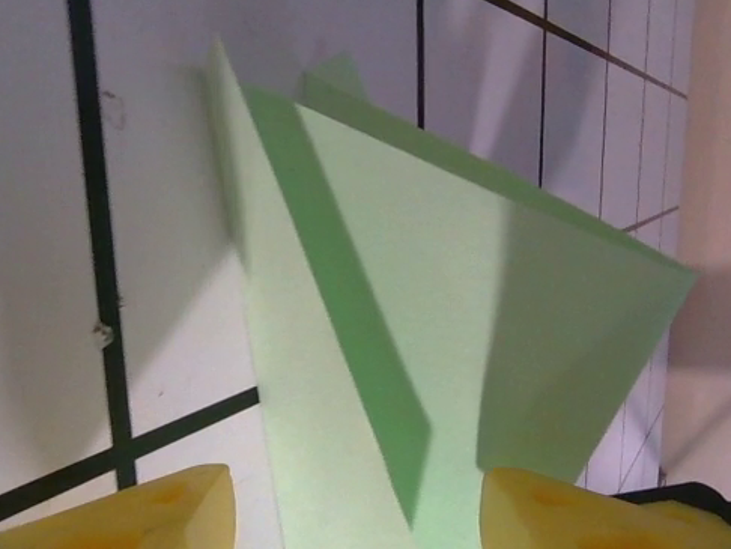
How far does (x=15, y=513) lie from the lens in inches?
3.30

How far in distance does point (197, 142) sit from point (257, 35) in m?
0.03

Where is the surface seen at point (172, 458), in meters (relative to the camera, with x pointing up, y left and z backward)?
(-0.033, 0.035, -0.106)

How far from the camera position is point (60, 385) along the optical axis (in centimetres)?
8.8

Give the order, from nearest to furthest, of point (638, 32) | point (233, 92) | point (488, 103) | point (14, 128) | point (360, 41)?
point (14, 128), point (233, 92), point (360, 41), point (488, 103), point (638, 32)

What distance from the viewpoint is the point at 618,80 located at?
346mm

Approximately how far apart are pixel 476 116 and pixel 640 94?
0.25 meters

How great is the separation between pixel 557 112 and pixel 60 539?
9.82 inches

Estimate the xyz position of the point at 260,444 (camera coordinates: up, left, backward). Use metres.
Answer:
(-0.036, 0.022, -0.126)

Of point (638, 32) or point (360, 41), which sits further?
point (638, 32)

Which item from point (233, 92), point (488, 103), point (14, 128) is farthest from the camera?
point (488, 103)

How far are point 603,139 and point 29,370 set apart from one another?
0.32 meters

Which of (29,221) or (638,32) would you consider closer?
(29,221)

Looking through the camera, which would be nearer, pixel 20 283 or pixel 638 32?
pixel 20 283

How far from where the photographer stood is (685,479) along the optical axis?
66.2 cm

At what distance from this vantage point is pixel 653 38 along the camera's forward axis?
1.354 feet

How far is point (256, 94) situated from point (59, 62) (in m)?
0.04

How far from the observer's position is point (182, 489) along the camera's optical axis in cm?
8.1

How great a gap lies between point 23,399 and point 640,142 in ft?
1.36

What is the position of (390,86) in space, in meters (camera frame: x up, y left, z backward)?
(0.048, -0.006, -0.154)

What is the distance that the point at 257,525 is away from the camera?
0.13 metres

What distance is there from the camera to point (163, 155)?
99 mm

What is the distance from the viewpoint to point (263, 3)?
115 mm
